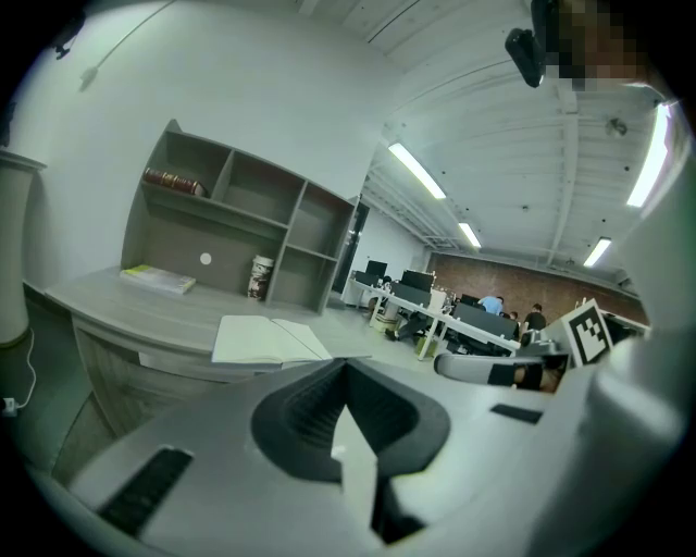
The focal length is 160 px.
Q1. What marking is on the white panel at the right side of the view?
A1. It has a black and white square fiducial-style marker on it.

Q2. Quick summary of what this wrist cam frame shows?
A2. A fisheye view over a gripper facing a wooden desk with a shelf hutch, an open notebook and a cup, with an open office and people in the background.

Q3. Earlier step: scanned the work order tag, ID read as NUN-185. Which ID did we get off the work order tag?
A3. The work order tag ID was NUN-185.

Q4. Looking at this photo, what's the depth of pixel 430,148?
A4. 1.76 metres

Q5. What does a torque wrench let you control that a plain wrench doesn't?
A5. The tightening torque applied to a fastener

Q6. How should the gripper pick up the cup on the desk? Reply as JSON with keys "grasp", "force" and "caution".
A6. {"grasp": "from the side, around the middle of the body", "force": "light", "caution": "keep it upright in case there is liquid inside"}

